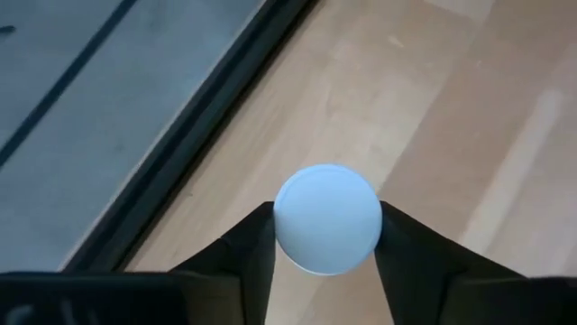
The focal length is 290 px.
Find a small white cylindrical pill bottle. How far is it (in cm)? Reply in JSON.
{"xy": [326, 218], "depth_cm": 9.4}
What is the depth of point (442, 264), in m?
0.062
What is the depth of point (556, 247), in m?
0.140
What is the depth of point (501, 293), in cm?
4.6
